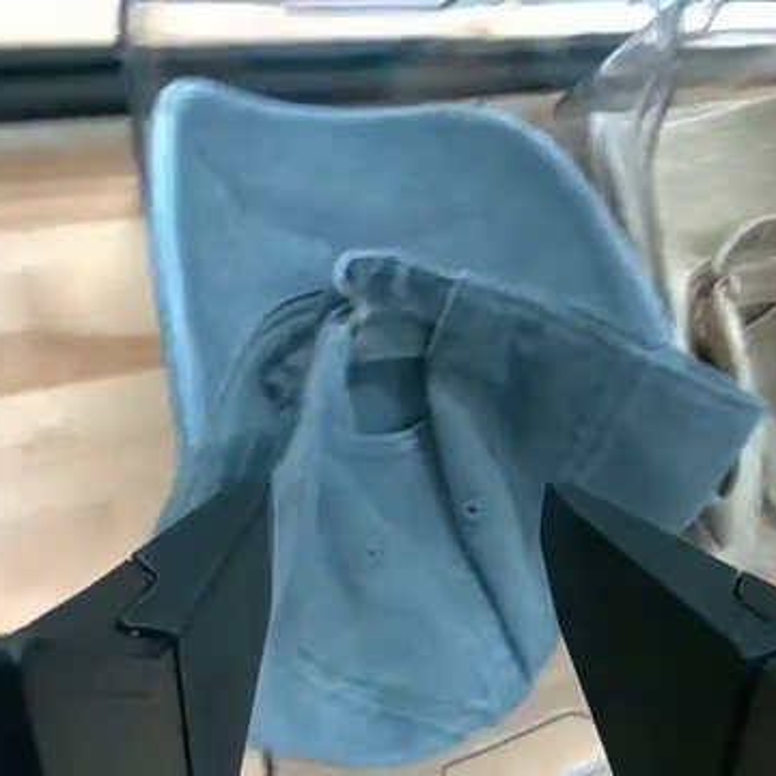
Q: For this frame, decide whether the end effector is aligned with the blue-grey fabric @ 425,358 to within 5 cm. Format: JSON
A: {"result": true}
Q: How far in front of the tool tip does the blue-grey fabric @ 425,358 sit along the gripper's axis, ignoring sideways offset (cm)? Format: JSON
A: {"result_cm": 14.3}
